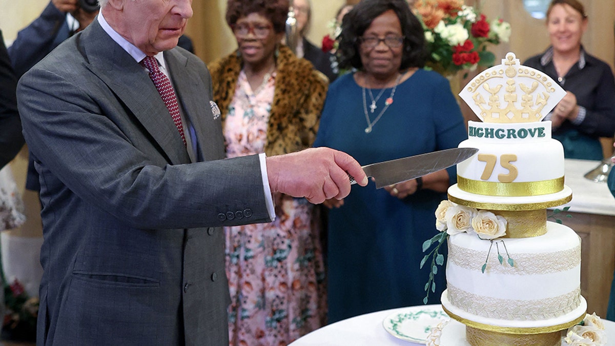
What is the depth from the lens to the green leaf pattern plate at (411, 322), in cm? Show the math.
Opposite edges: (382, 325), (449, 318)
True size across the line of sight ≈ 19.4 cm
Apparent size = √((449 − 382)² + (325 − 318)²) = 67 px
Focal length ≈ 680 px
Depth = focal length × true size / apparent size = 680 × 19.4 / 67 = 196.9 cm
